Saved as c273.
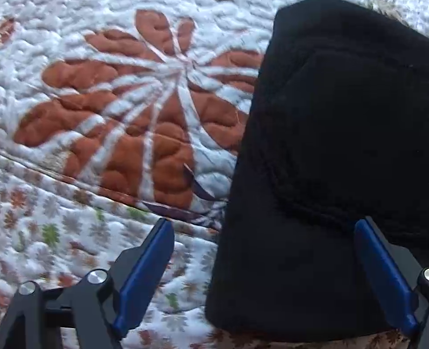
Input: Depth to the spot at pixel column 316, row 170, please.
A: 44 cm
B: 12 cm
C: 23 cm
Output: B
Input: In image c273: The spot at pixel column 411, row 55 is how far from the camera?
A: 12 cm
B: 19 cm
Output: A
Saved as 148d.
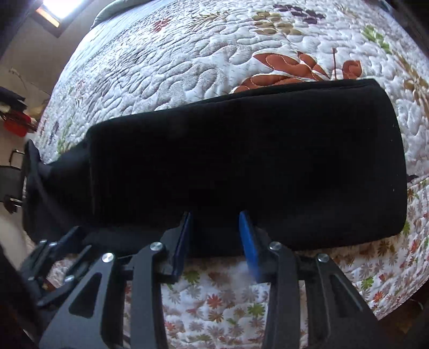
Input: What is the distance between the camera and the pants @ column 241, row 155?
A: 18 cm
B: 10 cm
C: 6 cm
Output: B
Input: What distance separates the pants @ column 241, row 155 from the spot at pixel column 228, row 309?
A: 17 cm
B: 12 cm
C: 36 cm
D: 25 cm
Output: B
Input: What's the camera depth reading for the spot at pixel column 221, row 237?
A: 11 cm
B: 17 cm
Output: A
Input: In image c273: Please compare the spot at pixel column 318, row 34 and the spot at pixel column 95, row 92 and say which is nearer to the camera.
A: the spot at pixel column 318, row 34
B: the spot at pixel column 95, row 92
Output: A
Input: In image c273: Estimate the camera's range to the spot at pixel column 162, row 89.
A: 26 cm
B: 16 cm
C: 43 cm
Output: B
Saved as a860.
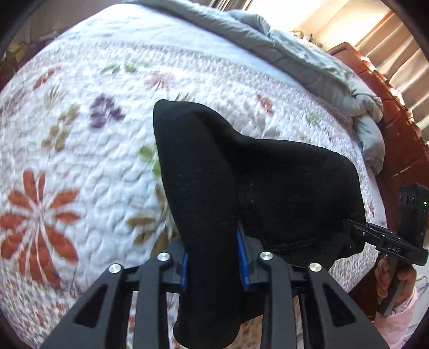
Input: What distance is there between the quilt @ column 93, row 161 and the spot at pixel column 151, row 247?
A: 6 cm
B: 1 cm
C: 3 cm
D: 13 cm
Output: D
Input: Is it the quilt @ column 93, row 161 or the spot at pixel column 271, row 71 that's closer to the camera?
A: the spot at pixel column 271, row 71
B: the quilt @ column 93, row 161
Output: B
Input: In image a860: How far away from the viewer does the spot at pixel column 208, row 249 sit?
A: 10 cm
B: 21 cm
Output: A
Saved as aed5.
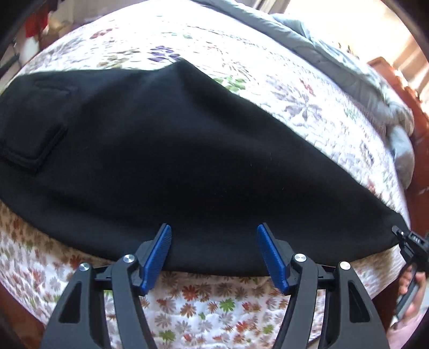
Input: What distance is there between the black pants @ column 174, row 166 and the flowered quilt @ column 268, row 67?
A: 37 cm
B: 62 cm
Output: A
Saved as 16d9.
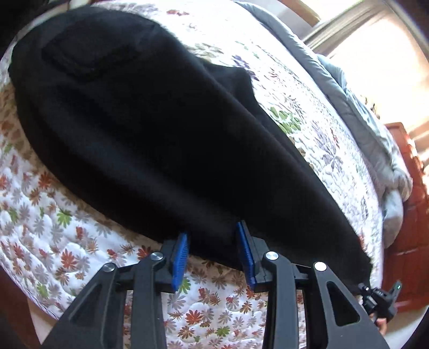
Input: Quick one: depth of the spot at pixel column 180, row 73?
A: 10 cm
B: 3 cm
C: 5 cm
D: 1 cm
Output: A
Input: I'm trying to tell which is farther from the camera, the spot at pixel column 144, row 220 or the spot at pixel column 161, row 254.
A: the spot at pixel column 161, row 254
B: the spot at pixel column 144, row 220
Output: B
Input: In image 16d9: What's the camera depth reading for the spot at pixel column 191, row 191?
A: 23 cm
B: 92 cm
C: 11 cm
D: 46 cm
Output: C
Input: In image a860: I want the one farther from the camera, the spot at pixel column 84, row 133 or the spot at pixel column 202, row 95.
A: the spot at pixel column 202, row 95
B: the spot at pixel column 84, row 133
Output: A
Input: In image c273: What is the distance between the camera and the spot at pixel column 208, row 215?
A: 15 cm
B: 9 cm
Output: A
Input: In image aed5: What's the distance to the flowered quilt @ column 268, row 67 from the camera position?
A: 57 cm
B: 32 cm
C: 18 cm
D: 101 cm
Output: B
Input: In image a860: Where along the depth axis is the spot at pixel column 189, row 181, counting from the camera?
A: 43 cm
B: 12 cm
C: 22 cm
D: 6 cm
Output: B
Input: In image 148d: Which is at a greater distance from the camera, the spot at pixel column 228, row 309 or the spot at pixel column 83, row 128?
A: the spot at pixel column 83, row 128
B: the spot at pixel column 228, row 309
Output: A
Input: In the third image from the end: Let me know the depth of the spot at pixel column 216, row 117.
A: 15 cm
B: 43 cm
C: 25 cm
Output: A
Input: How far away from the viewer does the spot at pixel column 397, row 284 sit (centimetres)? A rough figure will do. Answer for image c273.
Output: 7 cm
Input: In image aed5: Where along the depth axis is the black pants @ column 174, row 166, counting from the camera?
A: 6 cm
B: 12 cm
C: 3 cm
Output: B
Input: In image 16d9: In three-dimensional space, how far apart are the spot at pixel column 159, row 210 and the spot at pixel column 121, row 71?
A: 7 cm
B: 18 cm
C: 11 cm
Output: C
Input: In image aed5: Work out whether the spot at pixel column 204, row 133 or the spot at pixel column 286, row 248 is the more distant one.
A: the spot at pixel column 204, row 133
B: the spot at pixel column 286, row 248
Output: A
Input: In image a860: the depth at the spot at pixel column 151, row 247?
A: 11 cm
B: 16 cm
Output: B
